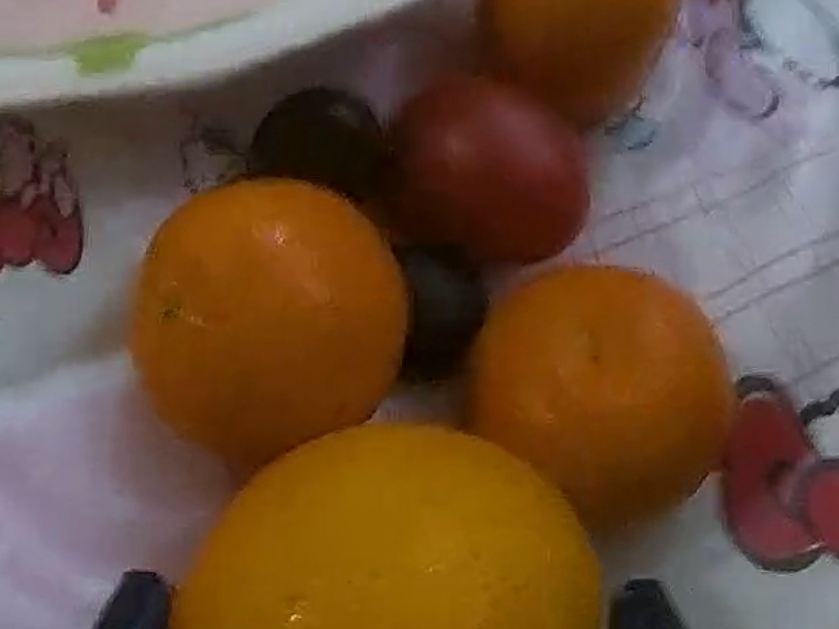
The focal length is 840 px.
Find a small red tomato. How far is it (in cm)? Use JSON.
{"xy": [486, 168], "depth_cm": 13.3}
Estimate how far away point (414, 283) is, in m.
0.137
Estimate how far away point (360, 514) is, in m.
0.098
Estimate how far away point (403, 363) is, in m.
0.140
